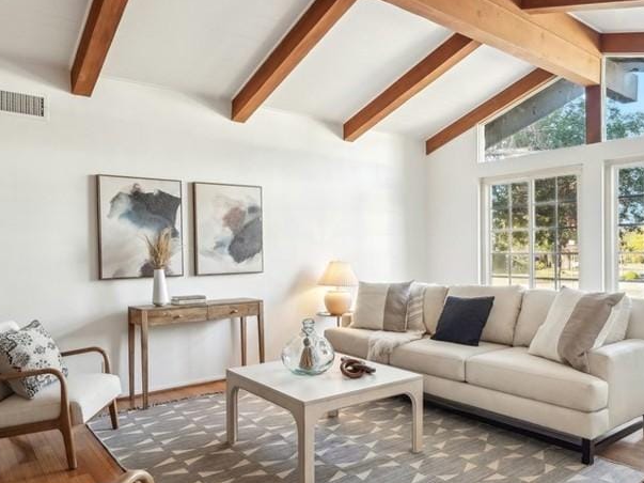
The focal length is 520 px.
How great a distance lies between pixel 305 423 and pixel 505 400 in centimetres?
138

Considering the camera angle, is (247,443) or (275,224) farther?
(275,224)

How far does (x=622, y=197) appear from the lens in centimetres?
474

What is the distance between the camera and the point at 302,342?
3.11m

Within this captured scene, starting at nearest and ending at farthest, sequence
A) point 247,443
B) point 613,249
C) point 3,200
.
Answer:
point 247,443 → point 3,200 → point 613,249

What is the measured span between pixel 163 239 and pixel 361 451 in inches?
95.5

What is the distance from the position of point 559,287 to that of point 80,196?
177 inches

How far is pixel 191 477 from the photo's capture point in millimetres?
2703

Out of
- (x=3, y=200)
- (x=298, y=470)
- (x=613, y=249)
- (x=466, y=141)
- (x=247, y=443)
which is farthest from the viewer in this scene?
(x=466, y=141)

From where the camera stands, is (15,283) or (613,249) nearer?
(15,283)

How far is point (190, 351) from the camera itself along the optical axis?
4.59 metres

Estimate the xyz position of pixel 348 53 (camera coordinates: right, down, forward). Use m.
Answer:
(0.23, -1.60, 4.52)

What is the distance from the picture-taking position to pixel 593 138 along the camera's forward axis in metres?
4.87

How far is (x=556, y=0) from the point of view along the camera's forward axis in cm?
365

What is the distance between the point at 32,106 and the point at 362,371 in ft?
10.2

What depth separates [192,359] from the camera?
15.1 ft

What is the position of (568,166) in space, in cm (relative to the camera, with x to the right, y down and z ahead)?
(239, -72, 505)

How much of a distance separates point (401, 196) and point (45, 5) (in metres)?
4.02

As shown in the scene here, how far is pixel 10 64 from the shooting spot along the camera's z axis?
384 centimetres

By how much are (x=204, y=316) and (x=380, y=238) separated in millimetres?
2484

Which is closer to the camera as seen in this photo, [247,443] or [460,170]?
[247,443]

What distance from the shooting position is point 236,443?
3.17m

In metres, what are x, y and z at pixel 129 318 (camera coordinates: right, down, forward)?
(-1.54, 0.62, 4.14)
